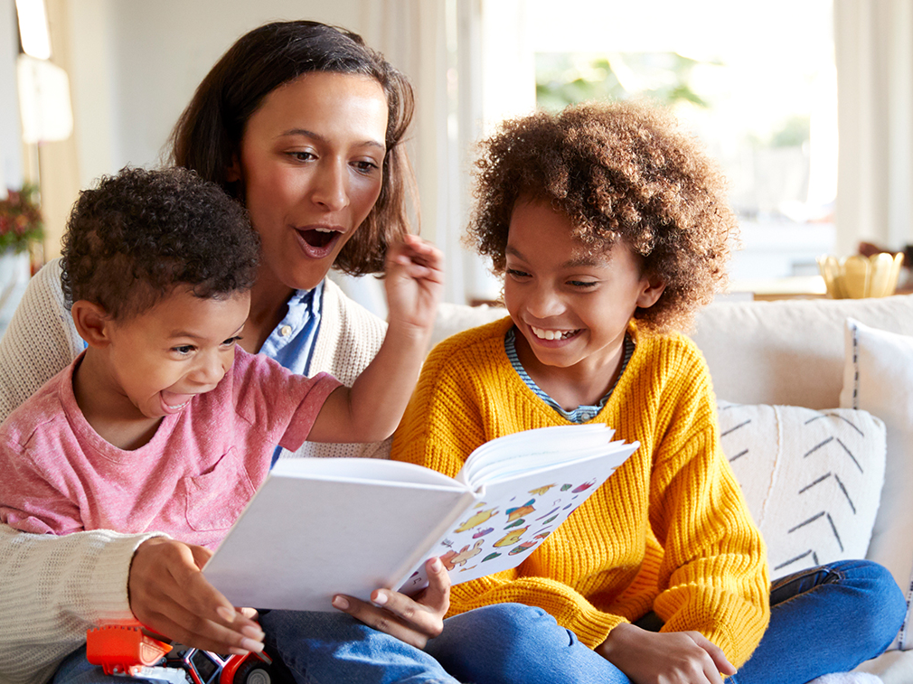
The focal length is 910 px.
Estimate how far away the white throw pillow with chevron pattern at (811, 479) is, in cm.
149.5
